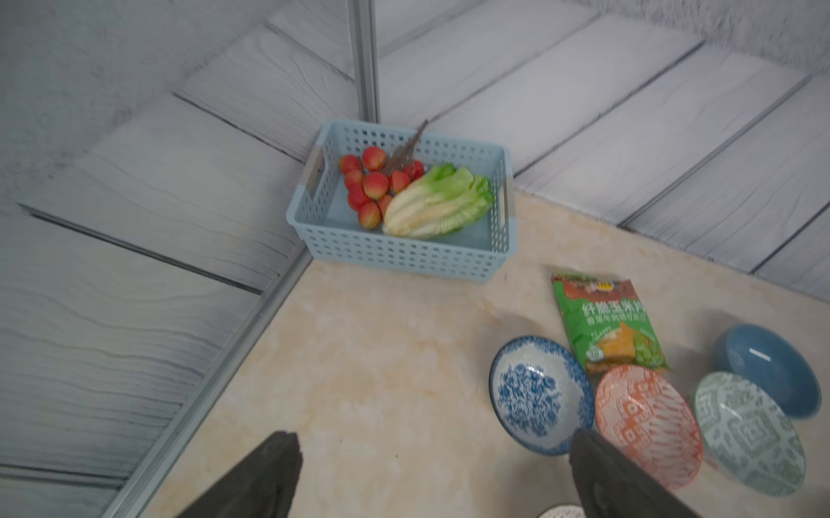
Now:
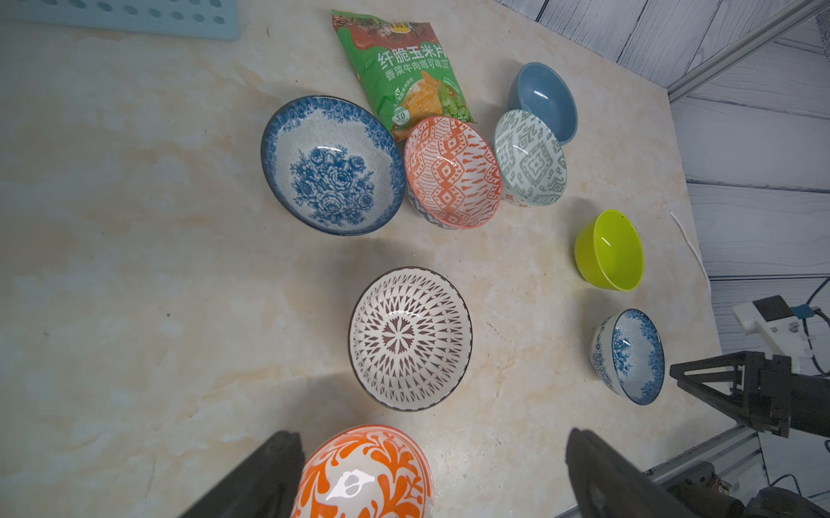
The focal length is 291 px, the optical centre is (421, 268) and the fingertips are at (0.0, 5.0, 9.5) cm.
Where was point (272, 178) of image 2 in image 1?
[491, 385]
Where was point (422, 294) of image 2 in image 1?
out of view
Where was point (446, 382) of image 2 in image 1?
out of view
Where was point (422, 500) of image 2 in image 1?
out of view
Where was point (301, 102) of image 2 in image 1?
[523, 338]
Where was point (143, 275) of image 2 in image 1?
[393, 421]
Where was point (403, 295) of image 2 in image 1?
out of view
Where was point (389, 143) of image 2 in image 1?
[583, 380]
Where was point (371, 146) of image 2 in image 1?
[565, 375]
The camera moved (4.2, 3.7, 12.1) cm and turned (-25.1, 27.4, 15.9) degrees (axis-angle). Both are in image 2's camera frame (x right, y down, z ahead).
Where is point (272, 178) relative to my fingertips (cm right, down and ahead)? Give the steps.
In image 1: (491, 385)
Lens distortion: small
With the camera's turn undone = (491, 385) rotated by (25.1, -27.4, -15.9) degrees = (359, 248)
Parallax in x = 359 − 272 = 87 px
Pixels from centre = 359 − 421 = -62 px
Depth = (focal length × move right − pixels from centre × move ahead) / parallax = (291 × 4.2 − (-62) × 12.1) / 87 = (1222.2 − (-750.2)) / 87 = 1972.4 / 87 = 22.7 cm
Right of the camera ≈ -11.8 cm
Down from the camera ≈ -6.6 cm
From the fingertips = (right, down, depth) − fingertips = (-11.8, -6.6, 22.7) − (0.0, 5.0, 9.5) = (-11.8, -11.6, 13.2) cm
Would the fingertips close on that exact spot? no
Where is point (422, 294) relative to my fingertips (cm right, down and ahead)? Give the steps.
In image 1: out of view, so can't triangulate
Depth by eye ≈ 28.5 cm
Right of the camera ≈ 0.0 cm
Down from the camera ≈ 2.4 cm
From the fingertips = (right, down, depth) − fingertips = (0.0, 2.4, 28.5) − (0.0, 5.0, 9.5) = (0.0, -2.6, 19.0) cm
Would the fingertips close on that exact spot? no
